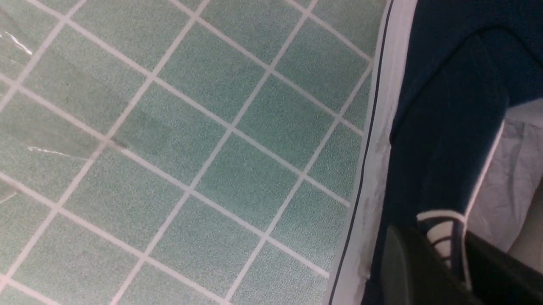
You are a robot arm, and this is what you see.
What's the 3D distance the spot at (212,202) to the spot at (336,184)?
Close to 2.7 inches.

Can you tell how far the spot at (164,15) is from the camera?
7.9 inches or so.

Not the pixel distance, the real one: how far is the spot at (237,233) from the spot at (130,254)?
My estimate is 2.1 inches.

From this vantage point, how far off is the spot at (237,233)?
The spot at (237,233) sits about 8.0 inches away.

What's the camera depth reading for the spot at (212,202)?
The camera is 7.9 inches from the spot at (212,202).

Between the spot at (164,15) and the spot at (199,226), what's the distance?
Roughly 4.4 inches in a straight line.

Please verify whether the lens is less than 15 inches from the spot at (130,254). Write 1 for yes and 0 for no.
1

